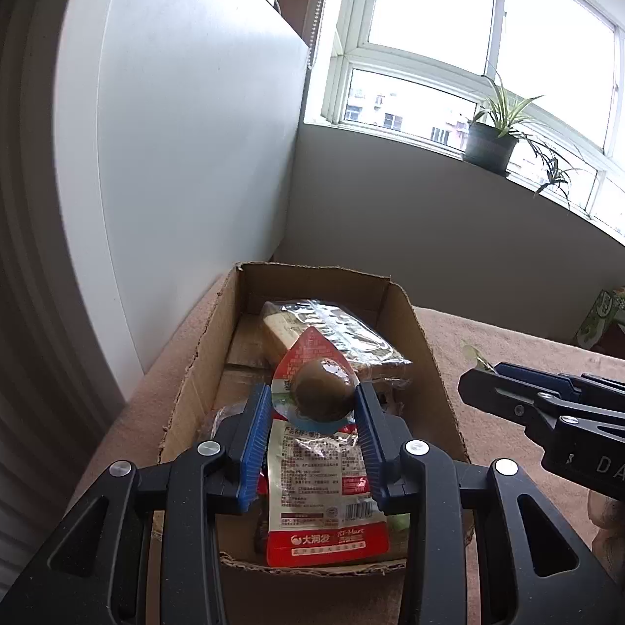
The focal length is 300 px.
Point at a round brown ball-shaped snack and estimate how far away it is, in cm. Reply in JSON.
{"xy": [322, 388], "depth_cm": 11.5}
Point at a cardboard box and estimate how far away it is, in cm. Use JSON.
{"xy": [229, 362], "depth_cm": 25.9}
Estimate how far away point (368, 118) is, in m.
1.226
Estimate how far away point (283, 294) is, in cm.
31.2
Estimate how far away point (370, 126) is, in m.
1.230
